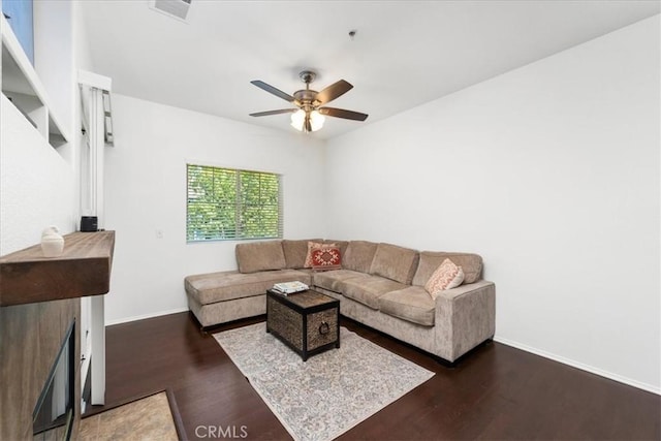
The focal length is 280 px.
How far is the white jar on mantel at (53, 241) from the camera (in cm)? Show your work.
Endpoints: (52, 226), (52, 256)
Physical size: about 6.4 cm
Size in pixels = 256 - 226 = 30 px
Distance from the camera = focal length * physical size / size in pixels = 280 * 6.4 / 30 = 59.7 cm
